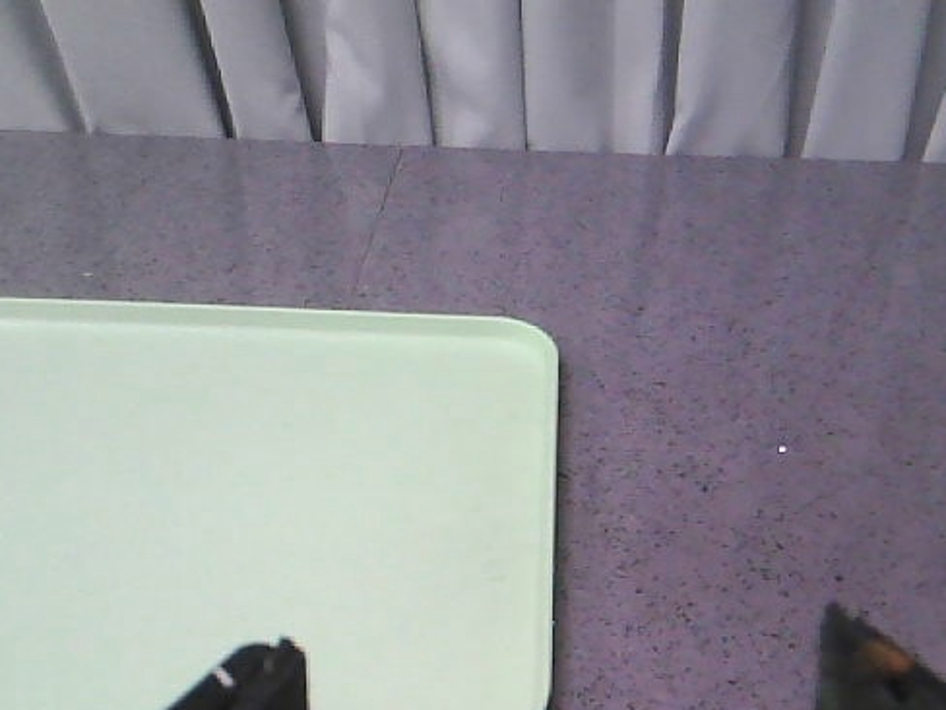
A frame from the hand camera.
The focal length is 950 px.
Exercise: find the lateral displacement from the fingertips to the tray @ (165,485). 16.7 centimetres left.
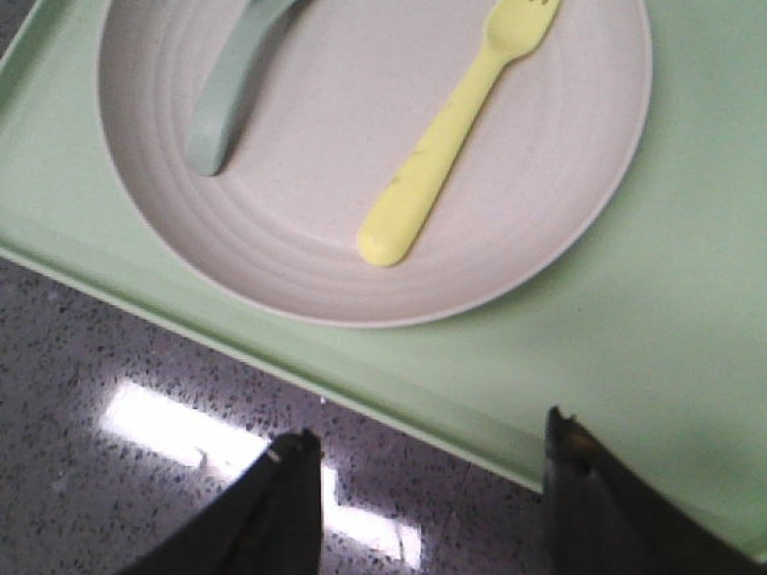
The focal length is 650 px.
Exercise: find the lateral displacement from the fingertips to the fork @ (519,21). 4.1 centimetres right.
